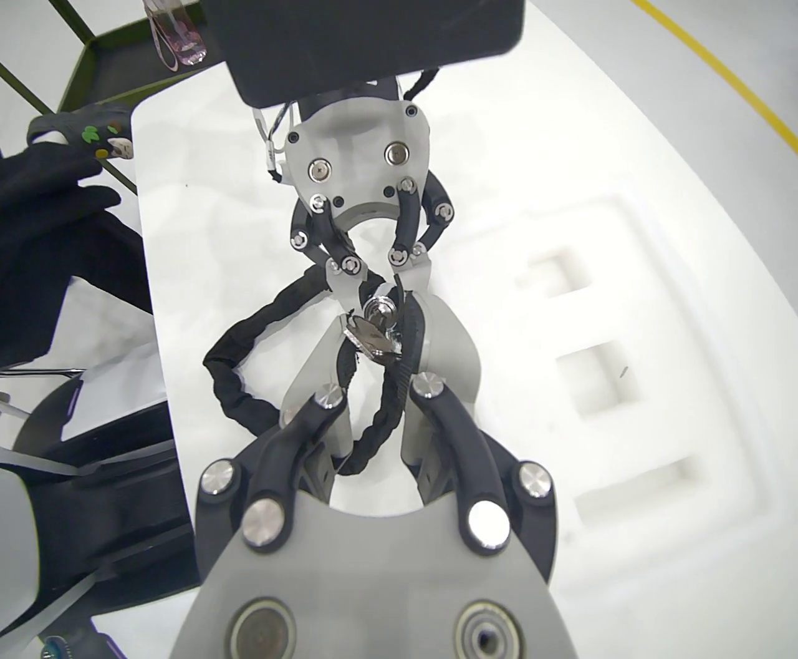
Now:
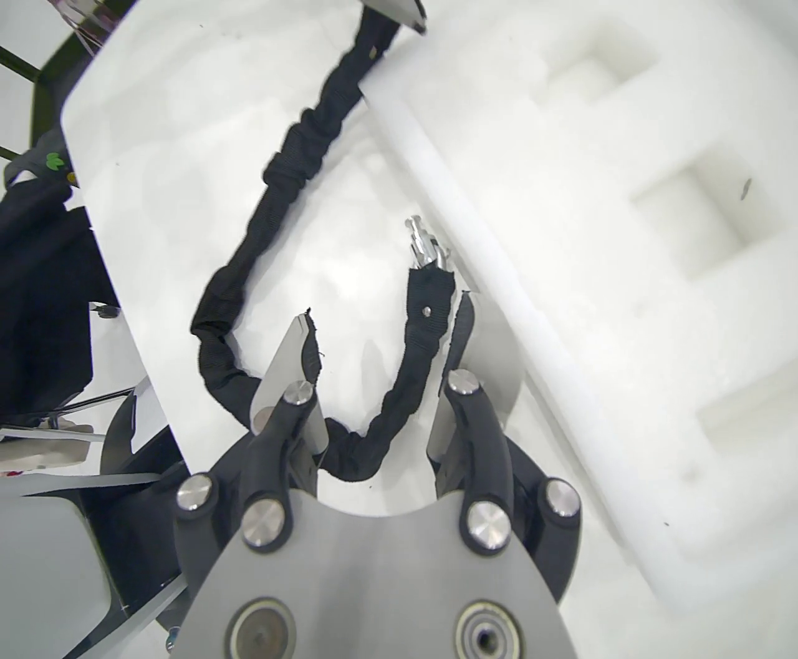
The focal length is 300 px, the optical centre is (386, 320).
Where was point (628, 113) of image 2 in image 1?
[568, 309]
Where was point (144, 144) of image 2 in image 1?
[217, 183]
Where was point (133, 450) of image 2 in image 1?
[63, 438]
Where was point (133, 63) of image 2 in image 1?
[222, 109]
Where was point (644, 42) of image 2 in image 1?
[588, 268]
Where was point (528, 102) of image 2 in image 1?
[515, 282]
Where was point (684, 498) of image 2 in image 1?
[558, 548]
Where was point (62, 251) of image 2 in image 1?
[72, 225]
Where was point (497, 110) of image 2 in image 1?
[497, 281]
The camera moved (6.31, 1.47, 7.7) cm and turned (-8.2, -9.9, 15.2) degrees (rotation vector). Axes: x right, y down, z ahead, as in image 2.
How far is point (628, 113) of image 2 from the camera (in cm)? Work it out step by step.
In image 1: (568, 309)
Lens distortion: too large to triangulate
Depth by eye: about 13.7 cm
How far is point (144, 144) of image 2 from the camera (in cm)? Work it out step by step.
In image 1: (217, 183)
Lens distortion: too large to triangulate
Depth by eye: about 29.8 cm
